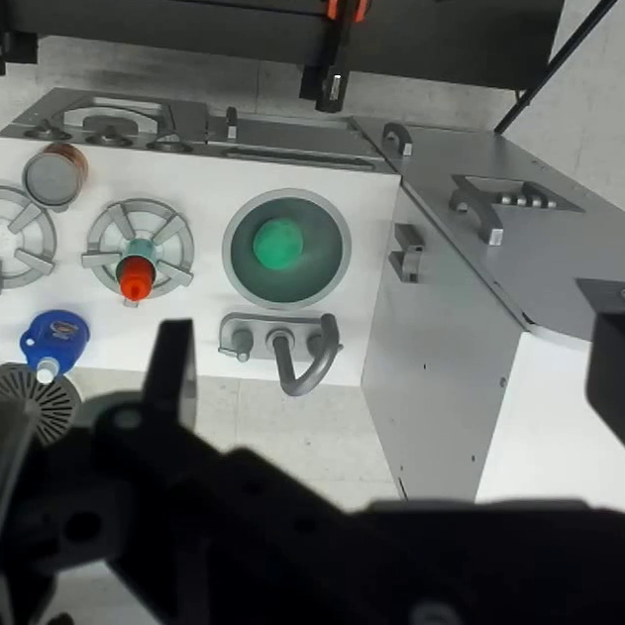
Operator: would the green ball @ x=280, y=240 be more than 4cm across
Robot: yep
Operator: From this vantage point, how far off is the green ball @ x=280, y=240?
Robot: The green ball @ x=280, y=240 lies at roughly 939mm from the camera.
